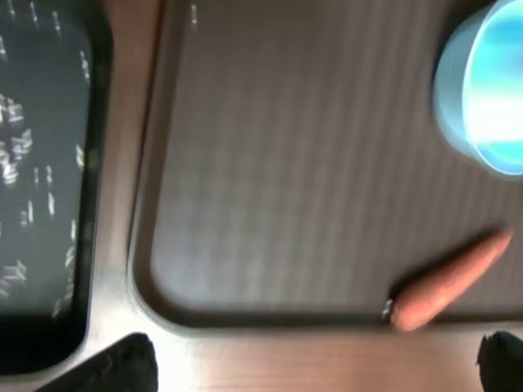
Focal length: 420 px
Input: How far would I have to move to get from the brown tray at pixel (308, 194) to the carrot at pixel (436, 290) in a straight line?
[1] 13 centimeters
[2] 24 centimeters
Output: [1]
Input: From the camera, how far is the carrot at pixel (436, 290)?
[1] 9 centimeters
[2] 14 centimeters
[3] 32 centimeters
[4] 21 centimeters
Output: [3]
